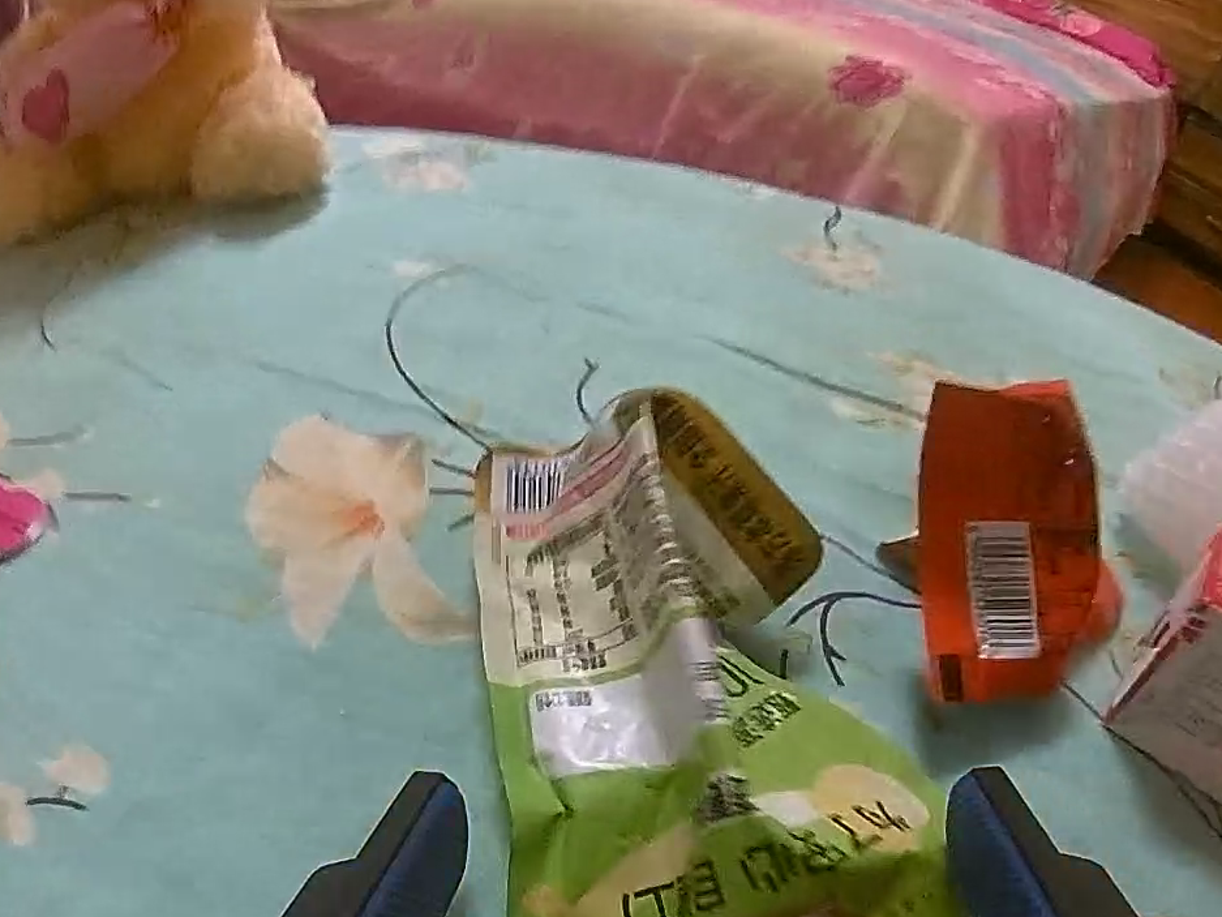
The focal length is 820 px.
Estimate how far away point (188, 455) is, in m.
0.180
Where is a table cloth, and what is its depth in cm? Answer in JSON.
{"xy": [174, 671], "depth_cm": 14.1}
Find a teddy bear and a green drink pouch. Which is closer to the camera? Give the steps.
Teddy bear: at (153, 18), depth: about 20.2 cm
Green drink pouch: at (695, 763), depth: about 12.1 cm
Depths: 12.1 < 20.2
Answer: green drink pouch
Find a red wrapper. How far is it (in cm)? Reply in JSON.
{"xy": [1008, 547], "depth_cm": 16.5}
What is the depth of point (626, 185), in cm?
32.4
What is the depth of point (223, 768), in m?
0.131
